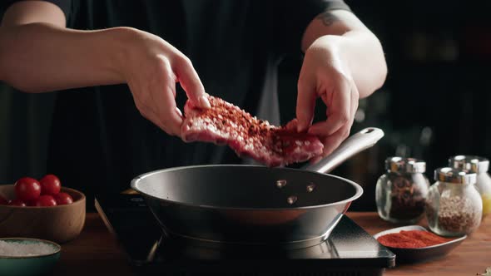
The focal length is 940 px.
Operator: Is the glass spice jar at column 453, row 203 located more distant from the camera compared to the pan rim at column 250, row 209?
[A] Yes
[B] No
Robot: [A]
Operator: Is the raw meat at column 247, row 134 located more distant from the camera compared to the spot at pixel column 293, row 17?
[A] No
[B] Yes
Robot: [A]
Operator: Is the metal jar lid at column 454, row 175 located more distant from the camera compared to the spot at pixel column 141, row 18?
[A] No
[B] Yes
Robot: [A]
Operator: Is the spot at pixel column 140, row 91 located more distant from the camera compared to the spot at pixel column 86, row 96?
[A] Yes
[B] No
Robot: [B]
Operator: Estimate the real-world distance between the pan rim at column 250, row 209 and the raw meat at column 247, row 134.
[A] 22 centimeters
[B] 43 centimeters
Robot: [A]
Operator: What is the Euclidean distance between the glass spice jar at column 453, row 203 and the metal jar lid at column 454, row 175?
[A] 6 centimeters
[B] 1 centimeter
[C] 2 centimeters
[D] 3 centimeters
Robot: [D]
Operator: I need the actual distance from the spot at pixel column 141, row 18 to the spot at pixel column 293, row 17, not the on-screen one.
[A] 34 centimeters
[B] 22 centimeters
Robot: [B]
